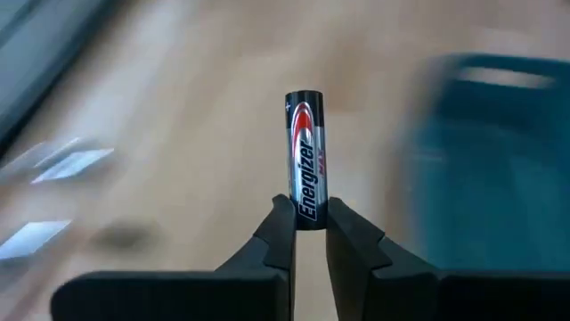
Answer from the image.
> How far into the scene is point <466, 261>, counting from the camera?
A: 23.2 cm
B: 44.4 cm
C: 162.8 cm
D: 85.0 cm
A
> Tell me the distance between the camera and point <365, 270>.
A: 3.3 cm
B: 6.4 cm
C: 1.7 cm
B
> Where along the depth axis is point <263, 255>, counting from the camera?
A: 13.2 cm
B: 27.5 cm
C: 57.1 cm
D: 6.4 cm
D
> Give me the depth of point <139, 77>.
A: 15.4 cm
B: 4.4 cm
C: 28.7 cm
D: 8.2 cm
C
> So how far away from us is point <155, 180> in this picture?
A: 24.8 cm
B: 9.4 cm
C: 15.3 cm
A
> From this vantage point, how far off is point <416, 78>?
A: 61.3 cm
B: 30.1 cm
B
